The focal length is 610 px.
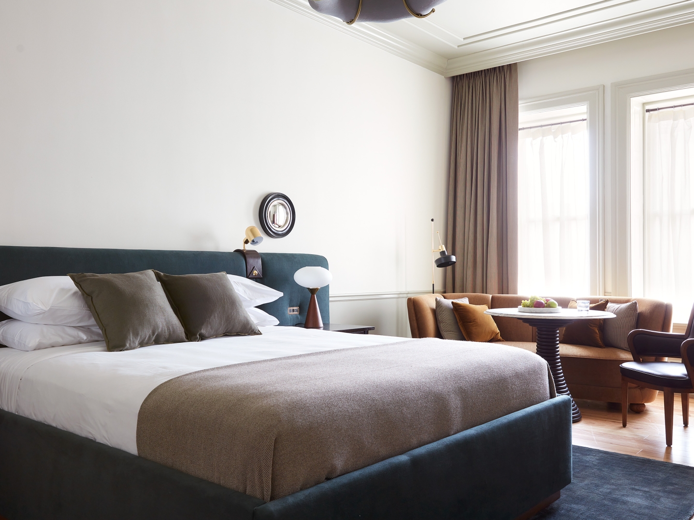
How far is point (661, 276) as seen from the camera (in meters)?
5.31

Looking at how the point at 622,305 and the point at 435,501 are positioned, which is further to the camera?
the point at 622,305

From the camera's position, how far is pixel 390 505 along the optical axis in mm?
1720

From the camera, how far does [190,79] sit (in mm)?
3900

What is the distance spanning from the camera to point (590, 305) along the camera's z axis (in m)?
4.97

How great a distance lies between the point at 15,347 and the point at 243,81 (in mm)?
2394

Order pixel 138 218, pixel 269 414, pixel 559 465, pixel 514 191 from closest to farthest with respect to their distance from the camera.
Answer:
pixel 269 414
pixel 559 465
pixel 138 218
pixel 514 191

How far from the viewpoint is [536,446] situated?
2.43 meters

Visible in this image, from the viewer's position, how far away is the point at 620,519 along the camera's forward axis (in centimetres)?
254

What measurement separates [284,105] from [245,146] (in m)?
0.53

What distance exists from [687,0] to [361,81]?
256 centimetres

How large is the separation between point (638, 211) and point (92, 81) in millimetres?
4525

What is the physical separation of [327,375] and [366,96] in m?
3.72

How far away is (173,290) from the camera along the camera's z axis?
3120 mm

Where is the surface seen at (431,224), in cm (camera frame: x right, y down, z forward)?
(83, -36, 603)

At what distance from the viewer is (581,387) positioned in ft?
15.0

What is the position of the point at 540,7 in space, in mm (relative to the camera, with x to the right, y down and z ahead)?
(1547, -2030, 4926)

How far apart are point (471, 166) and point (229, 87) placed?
2789 mm

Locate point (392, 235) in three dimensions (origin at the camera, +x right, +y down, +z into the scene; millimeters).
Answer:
(413, -227, 5555)

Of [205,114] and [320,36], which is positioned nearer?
[205,114]

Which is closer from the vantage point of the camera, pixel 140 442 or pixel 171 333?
pixel 140 442

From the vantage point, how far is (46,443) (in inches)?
81.5

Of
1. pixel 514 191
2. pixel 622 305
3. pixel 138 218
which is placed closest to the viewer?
pixel 138 218
